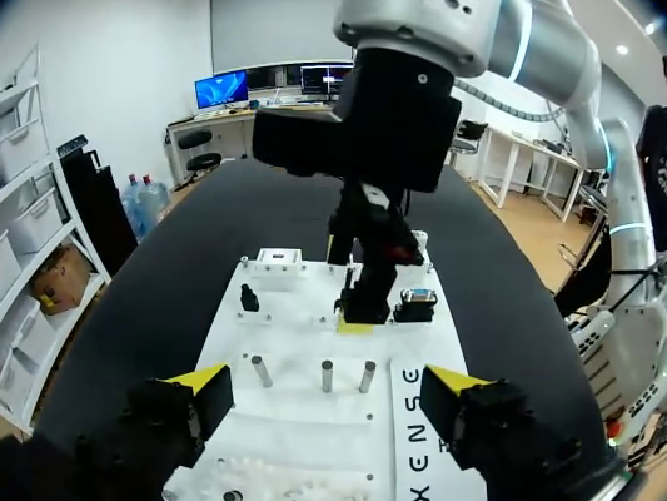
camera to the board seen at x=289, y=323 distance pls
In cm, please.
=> 25.2 centimeters
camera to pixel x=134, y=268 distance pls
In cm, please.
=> 33.1 centimeters
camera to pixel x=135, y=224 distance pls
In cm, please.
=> 157.0 centimeters
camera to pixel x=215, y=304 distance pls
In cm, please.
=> 27.8 centimeters
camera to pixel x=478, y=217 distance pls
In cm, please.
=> 46.3 centimeters
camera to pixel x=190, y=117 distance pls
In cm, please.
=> 236.8 centimeters
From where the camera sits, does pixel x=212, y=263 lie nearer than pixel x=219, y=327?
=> no
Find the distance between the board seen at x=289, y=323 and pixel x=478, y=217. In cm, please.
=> 41.6 centimeters
